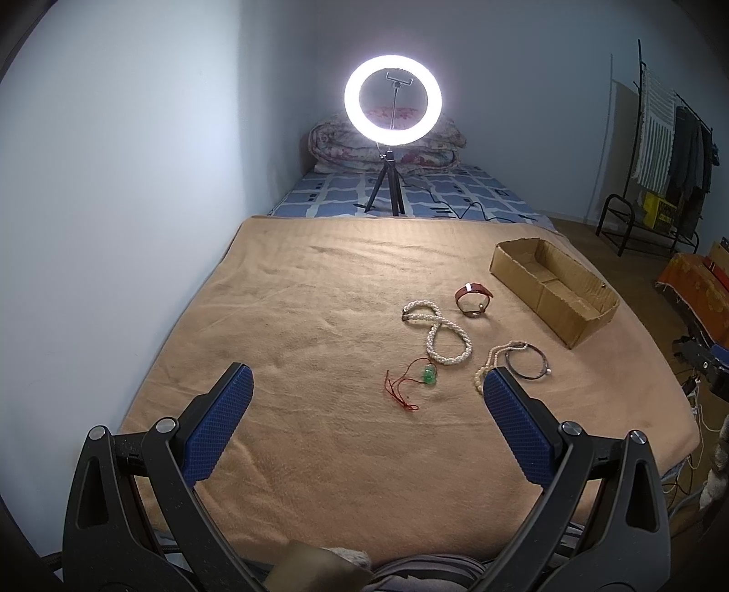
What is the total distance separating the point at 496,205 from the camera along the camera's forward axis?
981 mm

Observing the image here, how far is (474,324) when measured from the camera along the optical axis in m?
0.43

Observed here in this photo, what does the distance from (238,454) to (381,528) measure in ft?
0.58

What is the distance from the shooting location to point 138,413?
10.73 inches

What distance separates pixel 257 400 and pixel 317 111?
1639 mm

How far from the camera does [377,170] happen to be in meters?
1.27

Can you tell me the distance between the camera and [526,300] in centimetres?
47.1

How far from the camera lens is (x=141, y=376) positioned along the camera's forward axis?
1.082ft

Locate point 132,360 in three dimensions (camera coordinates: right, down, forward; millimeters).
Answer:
(-361, 112, 315)

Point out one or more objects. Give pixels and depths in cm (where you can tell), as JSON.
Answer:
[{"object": "open cardboard box", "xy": [556, 285], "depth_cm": 52.1}, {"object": "tan blanket", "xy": [319, 292], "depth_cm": 50.2}, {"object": "red watch", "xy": [473, 298]}, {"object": "tripod", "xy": [390, 168], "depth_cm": 73.7}, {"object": "beige bead strand", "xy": [492, 362]}, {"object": "black cord bracelet", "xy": [529, 362]}]

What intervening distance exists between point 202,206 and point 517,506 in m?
0.73

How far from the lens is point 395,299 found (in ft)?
1.60

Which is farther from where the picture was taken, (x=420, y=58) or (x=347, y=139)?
(x=420, y=58)

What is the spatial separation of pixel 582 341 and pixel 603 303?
13.3 cm

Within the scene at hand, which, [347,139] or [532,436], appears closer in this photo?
[532,436]

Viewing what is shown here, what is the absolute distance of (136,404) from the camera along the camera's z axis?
0.28 meters

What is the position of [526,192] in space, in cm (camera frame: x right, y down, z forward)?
(120.0, -71.5, 177.8)

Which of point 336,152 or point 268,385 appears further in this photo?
point 336,152
